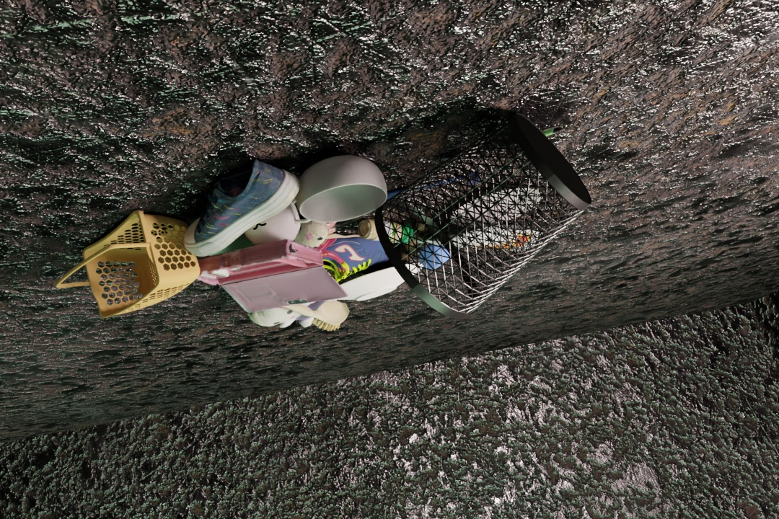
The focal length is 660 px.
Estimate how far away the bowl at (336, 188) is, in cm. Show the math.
Endpoints: (296, 195), (387, 195)
True size ≈ 13.3 cm
Apparent size = 387 − 296 = 91 px
Distance from the camera = focal length × true size / apparent size = 660 × 13.3 / 91 = 96.5 cm
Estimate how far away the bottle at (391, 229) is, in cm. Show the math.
Endpoints: (357, 227), (414, 236)
True size ≈ 10.7 cm
Apparent size = √((414 − 357)² + (236 − 227)²) = 58 px
Distance from the camera = focal length × true size / apparent size = 660 × 10.7 / 58 = 121.8 cm
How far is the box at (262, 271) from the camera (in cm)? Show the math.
Endpoints: (197, 279), (322, 259)
True size ≈ 20.9 cm
Apparent size = √((322 − 197)² + (279 − 259)²) = 127 px
Distance from the camera = focal length × true size / apparent size = 660 × 20.9 / 127 = 108.6 cm
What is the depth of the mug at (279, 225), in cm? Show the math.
Endpoints: (251, 242), (298, 211)
True size ≈ 8.8 cm
Apparent size = √((298 − 251)² + (242 − 211)²) = 56 px
Distance from the camera = focal length × true size / apparent size = 660 × 8.8 / 56 = 103.7 cm
